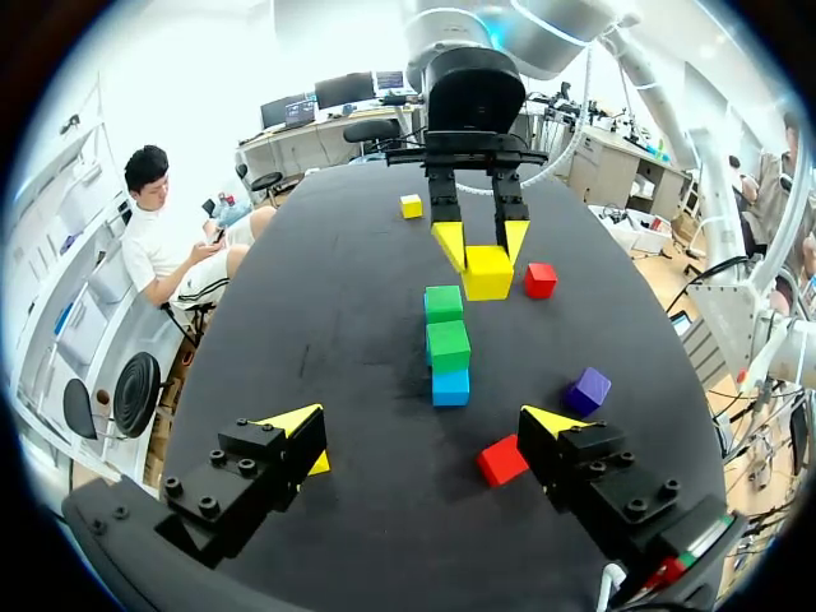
[INFO] the green cube at 449,347 physical width: 0.030 m
[INFO] closer one (the green cube at 449,347, the red cube at 539,279): The green cube
[INFO] est. distance the red cube at 539,279 to the green cube at 449,347: 0.158 m
